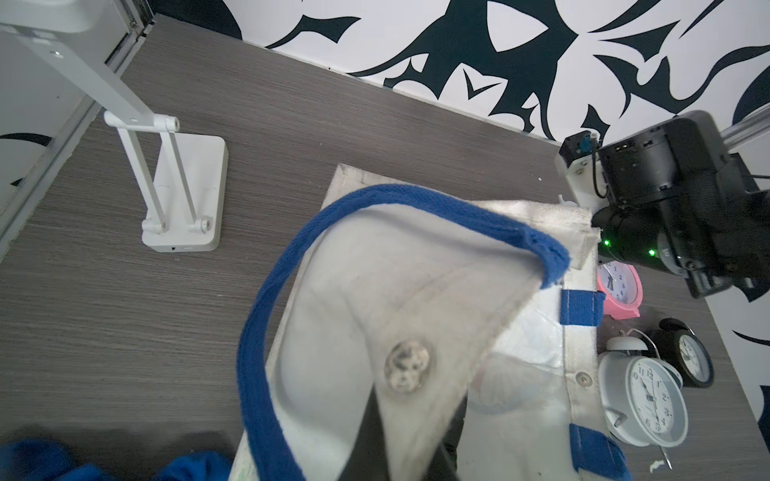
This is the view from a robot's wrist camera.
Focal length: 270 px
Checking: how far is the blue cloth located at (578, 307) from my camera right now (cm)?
23.5
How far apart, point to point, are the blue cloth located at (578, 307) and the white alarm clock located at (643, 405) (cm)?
27.4
